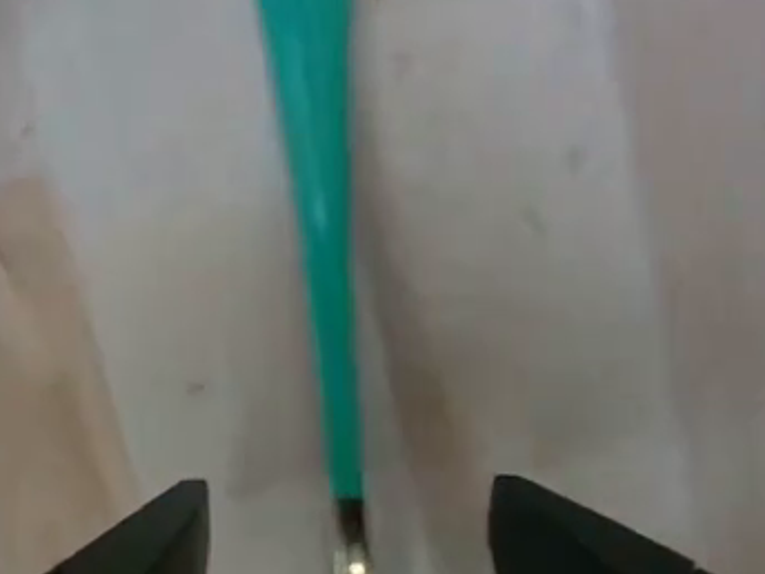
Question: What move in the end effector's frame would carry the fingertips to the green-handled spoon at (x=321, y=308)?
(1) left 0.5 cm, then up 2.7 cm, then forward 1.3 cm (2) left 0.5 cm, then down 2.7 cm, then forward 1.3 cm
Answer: 1

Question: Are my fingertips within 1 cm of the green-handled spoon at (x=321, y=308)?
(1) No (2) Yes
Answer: 1

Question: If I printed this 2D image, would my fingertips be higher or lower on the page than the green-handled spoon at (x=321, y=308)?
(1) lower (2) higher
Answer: 1

